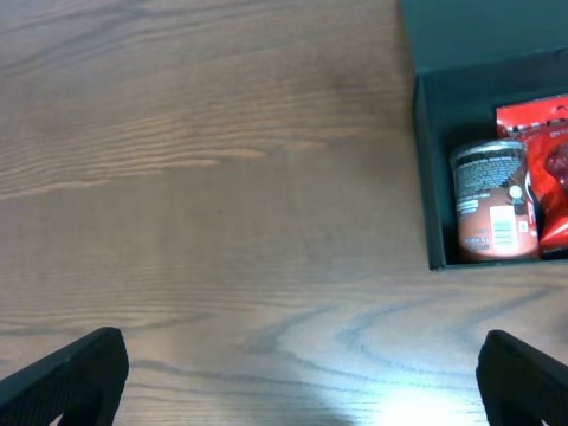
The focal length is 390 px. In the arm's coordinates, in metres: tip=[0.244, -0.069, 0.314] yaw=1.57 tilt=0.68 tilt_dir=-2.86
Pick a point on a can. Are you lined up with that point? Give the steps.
Can: pixel (489, 165)
Where the gripper would land if lowered straight down: (363, 301)
Gap right in the image ≈ 0.114 m
Gap up in the image ≈ 0.119 m
Image right, in the arm's axes = (cos(yaw), sin(yaw)) = (cos(1.57), sin(1.57)) = (0.001, 1.000)
Image up, in the arm's axes = (-sin(yaw), cos(yaw)) = (-1.000, 0.001)
Move = gap right · image right + gap up · image up = 0.114 · (0.001, 1.000) + 0.119 · (-1.000, 0.001) = (-0.119, 0.114) m
Goal = tip + move = (0.244, -0.069) + (-0.119, 0.114) = (0.125, 0.045) m
Distance to move = √((-0.119)² + 0.114²) = 0.165 m
Lined up (within 0.02 m)? 0.165 ≥ 0.02, so no
